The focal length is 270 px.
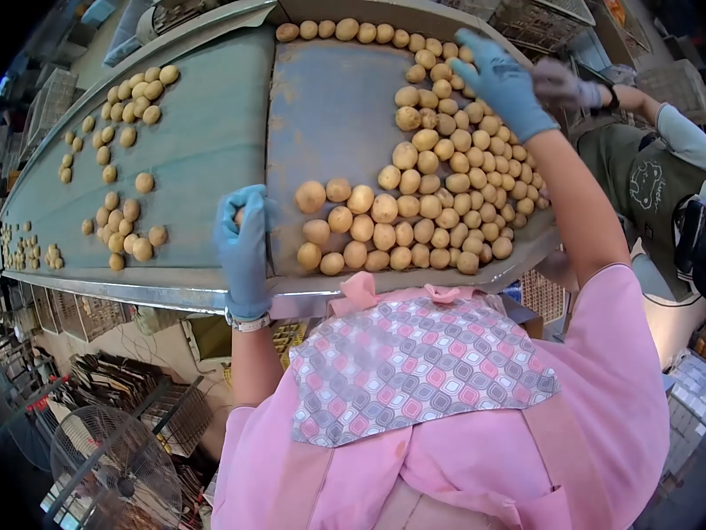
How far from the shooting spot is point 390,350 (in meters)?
0.258

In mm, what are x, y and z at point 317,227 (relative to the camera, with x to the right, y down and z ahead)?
(-59, -61, 435)

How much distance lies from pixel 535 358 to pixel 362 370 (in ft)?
0.530

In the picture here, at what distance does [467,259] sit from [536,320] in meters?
0.501

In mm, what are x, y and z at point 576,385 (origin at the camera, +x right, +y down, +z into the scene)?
(182, 99, 149)

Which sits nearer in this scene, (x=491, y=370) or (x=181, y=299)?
(x=491, y=370)

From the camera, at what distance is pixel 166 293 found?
0.410 metres

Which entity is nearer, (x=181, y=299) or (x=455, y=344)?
(x=455, y=344)

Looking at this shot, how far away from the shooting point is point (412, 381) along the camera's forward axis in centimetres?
21.4

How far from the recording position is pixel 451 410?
0.177m

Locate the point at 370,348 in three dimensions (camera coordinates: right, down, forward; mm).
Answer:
(17, 85, 267)

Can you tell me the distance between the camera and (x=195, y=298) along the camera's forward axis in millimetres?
402

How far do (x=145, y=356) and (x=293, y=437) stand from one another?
91.65 inches

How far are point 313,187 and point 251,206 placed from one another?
0.512 feet

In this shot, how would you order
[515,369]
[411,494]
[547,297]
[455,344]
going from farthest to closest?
[547,297] > [455,344] > [515,369] > [411,494]

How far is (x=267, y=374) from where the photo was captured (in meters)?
0.335

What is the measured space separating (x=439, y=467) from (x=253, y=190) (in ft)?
1.102

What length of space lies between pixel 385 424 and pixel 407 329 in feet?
0.364

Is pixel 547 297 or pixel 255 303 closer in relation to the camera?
pixel 255 303

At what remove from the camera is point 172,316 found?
1.076 meters

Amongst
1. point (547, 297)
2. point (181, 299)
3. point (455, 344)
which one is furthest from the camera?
point (547, 297)

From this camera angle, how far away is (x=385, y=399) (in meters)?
0.214

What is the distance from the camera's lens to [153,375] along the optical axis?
1.558m
